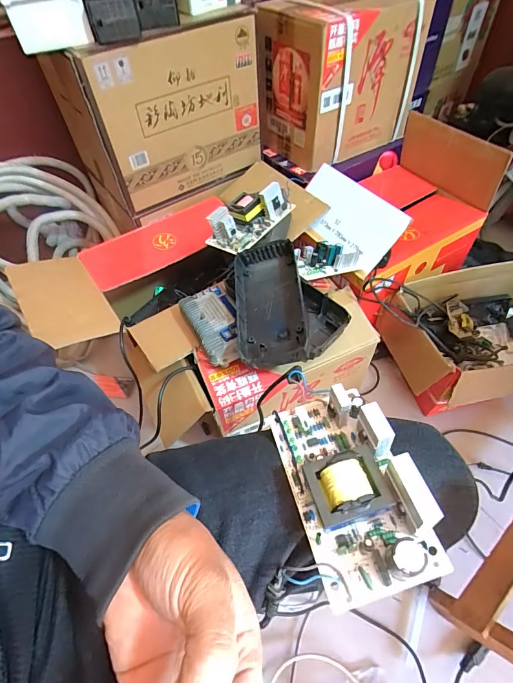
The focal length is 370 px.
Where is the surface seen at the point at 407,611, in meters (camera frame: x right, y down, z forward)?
(0.261, 0.467, 0.631)

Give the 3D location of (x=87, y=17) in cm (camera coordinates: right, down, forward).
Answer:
(-26.8, -51.4, 58.0)

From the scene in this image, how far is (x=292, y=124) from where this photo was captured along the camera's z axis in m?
0.865

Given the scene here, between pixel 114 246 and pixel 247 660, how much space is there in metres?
0.837

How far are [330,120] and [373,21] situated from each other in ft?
0.583

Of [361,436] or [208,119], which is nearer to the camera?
[361,436]

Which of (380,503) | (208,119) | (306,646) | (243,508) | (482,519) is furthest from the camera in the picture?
(208,119)

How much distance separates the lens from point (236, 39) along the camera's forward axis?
0.720 metres

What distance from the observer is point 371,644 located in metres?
0.610

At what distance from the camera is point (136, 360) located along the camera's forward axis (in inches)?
27.25

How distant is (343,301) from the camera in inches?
25.88

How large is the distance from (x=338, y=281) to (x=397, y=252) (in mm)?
133

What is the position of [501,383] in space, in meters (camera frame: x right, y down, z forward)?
(0.484, 0.082, 0.723)

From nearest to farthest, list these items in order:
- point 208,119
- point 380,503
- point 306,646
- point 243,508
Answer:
point 380,503 → point 243,508 → point 306,646 → point 208,119

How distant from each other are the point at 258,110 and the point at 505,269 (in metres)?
0.696

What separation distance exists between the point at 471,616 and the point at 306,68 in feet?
3.317

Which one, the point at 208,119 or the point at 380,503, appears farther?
the point at 208,119

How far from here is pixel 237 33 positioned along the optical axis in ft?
2.318

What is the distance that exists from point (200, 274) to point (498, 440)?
77.3 centimetres

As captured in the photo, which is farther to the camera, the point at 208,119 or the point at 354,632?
the point at 208,119

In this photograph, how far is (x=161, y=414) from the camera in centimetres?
61.7

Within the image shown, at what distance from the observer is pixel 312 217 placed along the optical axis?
80.7cm

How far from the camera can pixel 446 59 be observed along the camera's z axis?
1.195 meters
